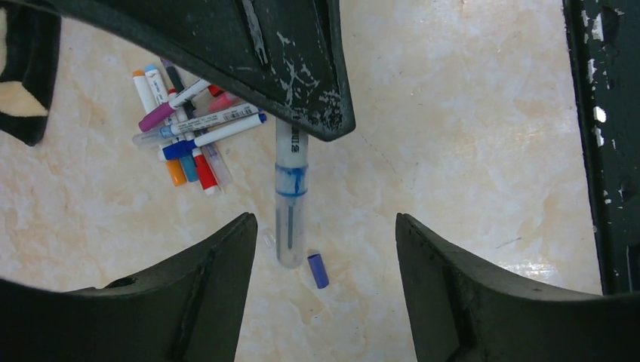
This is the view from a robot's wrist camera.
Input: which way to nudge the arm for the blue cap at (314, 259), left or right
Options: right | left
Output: left
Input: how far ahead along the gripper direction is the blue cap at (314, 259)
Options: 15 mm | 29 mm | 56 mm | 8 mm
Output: 56 mm
